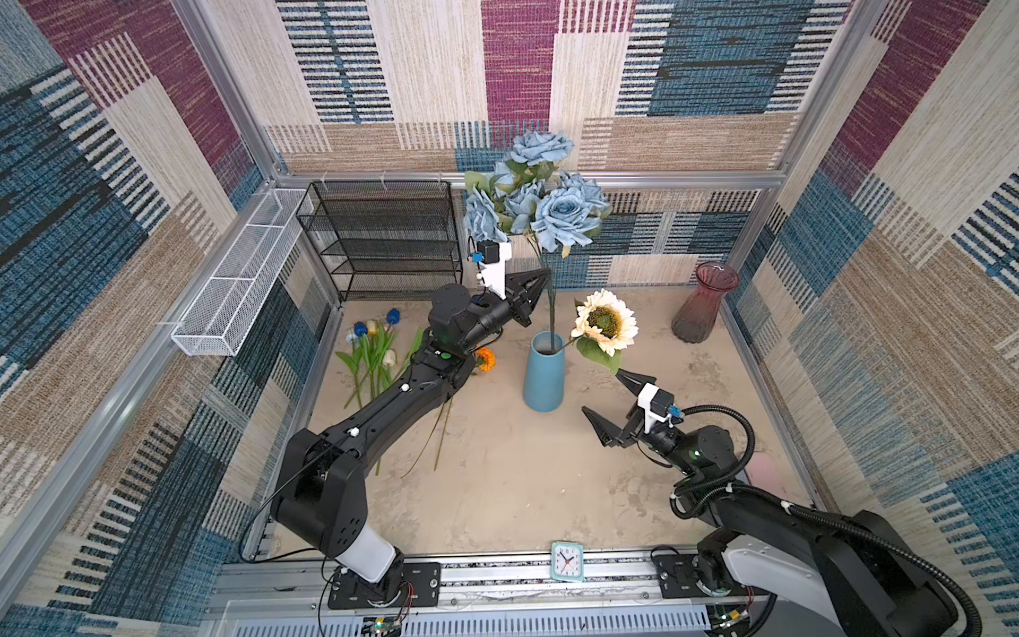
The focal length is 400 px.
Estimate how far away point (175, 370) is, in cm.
67.6
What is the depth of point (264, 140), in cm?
88.9
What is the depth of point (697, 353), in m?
1.10
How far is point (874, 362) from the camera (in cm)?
75.0
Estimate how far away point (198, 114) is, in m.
0.74
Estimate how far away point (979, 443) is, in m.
0.58
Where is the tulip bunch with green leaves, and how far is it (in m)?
(371, 353), 1.066 m
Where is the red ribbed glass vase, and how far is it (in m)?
(694, 323), 1.069 m
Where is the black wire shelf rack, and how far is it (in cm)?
(377, 241), 112.1 cm
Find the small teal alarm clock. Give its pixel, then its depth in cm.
(566, 558), 75.7 cm
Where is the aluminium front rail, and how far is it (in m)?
(615, 598), 0.737 m
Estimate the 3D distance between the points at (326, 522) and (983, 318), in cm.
91.1
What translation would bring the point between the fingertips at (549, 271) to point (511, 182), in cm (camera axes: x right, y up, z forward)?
-6.5, 12.6, -8.3
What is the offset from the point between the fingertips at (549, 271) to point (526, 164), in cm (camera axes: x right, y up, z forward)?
-4.2, 14.5, -10.4
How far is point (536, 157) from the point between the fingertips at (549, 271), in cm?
19.5
